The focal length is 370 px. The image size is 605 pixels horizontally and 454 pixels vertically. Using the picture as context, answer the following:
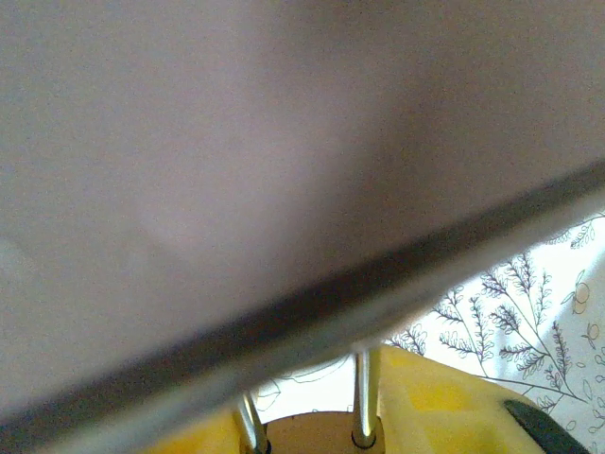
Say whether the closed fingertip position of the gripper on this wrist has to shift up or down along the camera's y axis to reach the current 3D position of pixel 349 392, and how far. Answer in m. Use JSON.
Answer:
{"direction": "down", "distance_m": 0.017}

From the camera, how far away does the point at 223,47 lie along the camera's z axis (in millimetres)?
102

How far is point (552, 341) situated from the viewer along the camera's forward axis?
0.494 ft

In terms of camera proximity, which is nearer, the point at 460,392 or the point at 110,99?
the point at 460,392

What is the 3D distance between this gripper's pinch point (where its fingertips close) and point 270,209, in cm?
4.4

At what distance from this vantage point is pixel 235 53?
0.339ft

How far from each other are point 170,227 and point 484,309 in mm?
113

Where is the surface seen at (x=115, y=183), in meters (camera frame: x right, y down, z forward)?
(-0.049, -0.011, 0.093)

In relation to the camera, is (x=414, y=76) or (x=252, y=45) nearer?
(x=252, y=45)

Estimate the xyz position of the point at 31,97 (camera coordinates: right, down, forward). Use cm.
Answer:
(-6.5, -3.1, 8.6)

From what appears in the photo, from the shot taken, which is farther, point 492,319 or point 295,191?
point 492,319

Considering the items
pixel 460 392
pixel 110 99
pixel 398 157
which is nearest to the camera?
pixel 460 392

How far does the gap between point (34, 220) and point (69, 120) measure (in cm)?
2.6

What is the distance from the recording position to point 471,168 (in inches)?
5.37

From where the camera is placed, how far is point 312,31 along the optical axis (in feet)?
0.366

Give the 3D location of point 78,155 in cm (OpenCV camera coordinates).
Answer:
(-5.6, -1.8, 9.1)

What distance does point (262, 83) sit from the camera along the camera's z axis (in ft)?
0.350

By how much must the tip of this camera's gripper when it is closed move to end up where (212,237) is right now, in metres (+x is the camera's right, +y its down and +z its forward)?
(-0.028, -0.031, 0.009)

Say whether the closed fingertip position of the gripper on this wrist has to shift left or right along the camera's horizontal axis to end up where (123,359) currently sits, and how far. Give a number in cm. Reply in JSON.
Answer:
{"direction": "left", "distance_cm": 4.8}

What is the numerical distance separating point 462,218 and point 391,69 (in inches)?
2.32

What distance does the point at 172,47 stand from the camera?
0.097 m

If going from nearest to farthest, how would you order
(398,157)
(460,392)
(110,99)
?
(460,392) < (110,99) < (398,157)

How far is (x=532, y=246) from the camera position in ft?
0.471

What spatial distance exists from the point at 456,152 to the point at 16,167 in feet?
0.435

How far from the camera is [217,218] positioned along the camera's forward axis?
103 millimetres

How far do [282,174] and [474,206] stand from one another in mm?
76
